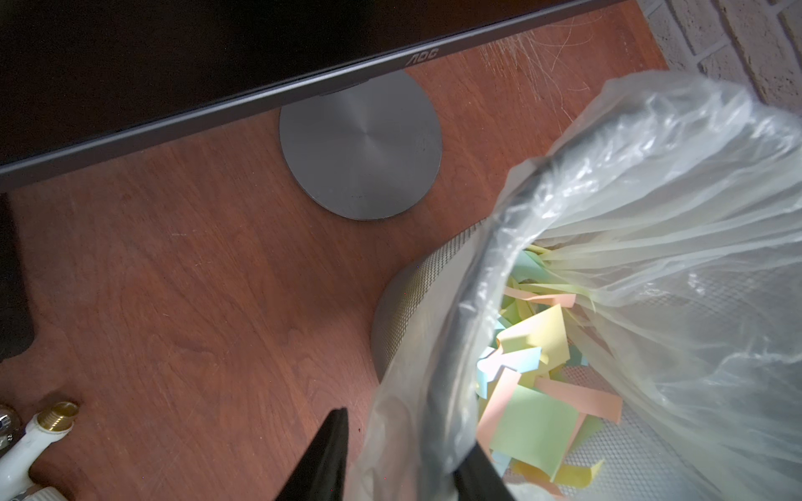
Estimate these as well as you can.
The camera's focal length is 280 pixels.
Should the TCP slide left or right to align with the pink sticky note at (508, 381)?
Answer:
right
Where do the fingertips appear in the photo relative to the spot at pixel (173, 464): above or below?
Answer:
above
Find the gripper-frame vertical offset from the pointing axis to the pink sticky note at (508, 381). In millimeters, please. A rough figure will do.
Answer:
79 mm down
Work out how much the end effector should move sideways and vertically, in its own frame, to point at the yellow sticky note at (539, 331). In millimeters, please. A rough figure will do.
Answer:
104 mm right, 53 mm down
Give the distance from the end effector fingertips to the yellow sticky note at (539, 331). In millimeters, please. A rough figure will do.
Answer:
152 mm
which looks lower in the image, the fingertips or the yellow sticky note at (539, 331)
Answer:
the fingertips
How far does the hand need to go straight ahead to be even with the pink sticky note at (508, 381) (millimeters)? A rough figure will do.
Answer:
78 mm
